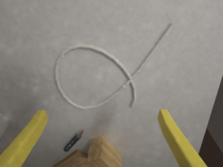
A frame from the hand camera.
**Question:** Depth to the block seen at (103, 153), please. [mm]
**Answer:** Approx. 295 millimeters

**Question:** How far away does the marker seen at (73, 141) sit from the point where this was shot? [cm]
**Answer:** Approx. 31.8 centimeters

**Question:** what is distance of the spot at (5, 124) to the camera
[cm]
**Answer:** Approx. 29.2 centimeters

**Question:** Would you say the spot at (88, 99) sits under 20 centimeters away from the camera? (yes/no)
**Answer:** No

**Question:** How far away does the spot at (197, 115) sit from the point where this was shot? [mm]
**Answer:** Approx. 281 millimeters

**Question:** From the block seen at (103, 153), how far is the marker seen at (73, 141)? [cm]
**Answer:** Approx. 7.5 centimeters

